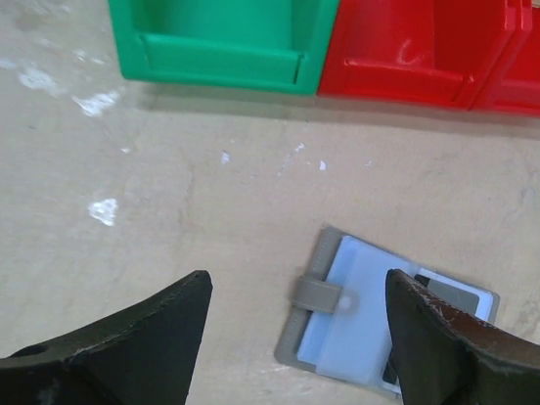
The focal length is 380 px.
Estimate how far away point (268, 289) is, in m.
0.272
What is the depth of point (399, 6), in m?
0.306
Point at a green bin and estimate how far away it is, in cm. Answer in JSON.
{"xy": [252, 32], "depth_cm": 27.3}
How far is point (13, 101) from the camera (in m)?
0.231
